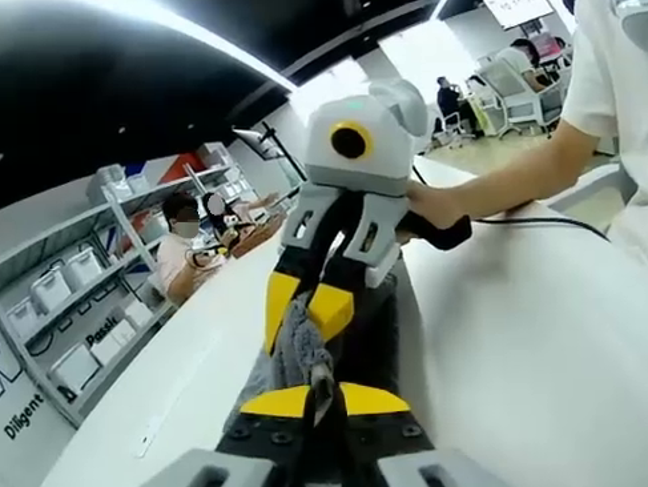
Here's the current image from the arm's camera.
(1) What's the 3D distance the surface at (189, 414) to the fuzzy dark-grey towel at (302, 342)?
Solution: 29.3 centimetres
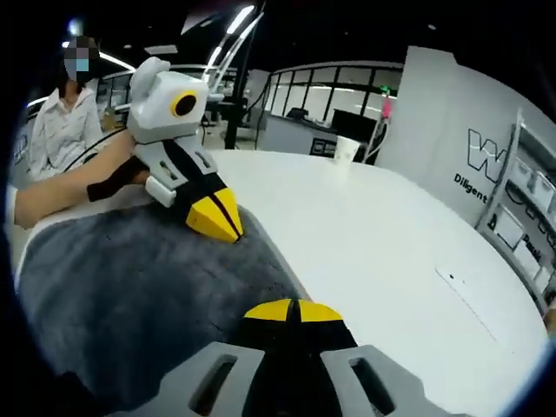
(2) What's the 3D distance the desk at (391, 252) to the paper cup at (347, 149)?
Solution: 37.7 centimetres
